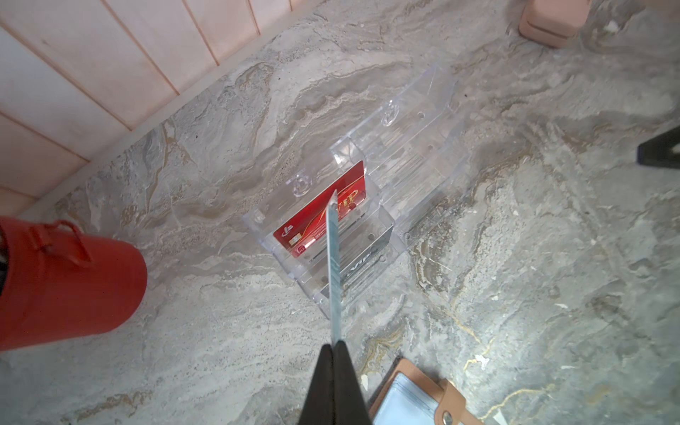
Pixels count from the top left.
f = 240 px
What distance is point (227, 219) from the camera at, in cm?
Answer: 27.0 centimeters.
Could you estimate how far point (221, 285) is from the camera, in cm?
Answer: 25.3 centimeters.
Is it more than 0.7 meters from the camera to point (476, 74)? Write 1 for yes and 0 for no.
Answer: 0
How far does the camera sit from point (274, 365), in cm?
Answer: 23.5 centimeters.
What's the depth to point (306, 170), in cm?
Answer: 28.3 centimeters.
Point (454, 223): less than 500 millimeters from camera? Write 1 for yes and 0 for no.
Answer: 1
